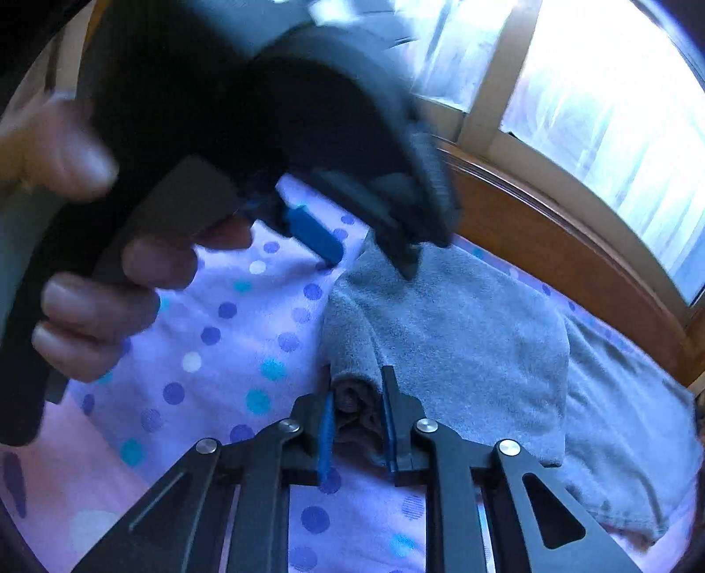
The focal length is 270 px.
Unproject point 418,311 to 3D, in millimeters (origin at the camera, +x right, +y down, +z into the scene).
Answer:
(41, 8, 169)

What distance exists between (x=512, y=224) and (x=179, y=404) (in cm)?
31.4

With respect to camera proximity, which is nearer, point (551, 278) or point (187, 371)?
point (187, 371)

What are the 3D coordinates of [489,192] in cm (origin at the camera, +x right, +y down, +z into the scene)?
(13.2, -10.4, 22.7)

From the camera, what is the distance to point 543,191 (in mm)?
283

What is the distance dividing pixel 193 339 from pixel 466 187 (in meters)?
0.260

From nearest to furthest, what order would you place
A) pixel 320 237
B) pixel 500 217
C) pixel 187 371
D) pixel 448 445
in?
pixel 448 445 → pixel 187 371 → pixel 320 237 → pixel 500 217

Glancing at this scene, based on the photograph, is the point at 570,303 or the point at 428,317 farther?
the point at 570,303

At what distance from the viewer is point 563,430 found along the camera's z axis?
5.44 inches

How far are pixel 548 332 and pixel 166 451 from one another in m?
0.262

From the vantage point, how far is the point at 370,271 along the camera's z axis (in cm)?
17.8

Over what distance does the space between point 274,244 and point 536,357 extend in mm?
214

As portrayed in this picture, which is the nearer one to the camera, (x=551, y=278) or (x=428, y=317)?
(x=428, y=317)

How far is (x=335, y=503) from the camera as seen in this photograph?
0.101 metres

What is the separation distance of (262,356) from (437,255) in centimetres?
14.1

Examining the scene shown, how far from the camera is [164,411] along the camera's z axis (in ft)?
0.345

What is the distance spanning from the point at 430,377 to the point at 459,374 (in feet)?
0.066

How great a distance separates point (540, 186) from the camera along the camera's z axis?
0.280 m

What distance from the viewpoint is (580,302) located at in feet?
0.872

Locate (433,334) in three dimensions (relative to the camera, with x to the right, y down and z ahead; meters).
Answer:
(0.048, 0.022, 0.160)

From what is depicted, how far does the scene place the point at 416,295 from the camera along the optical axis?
176 mm

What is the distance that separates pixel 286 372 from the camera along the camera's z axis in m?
0.140

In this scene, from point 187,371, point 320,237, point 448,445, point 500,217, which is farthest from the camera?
point 500,217
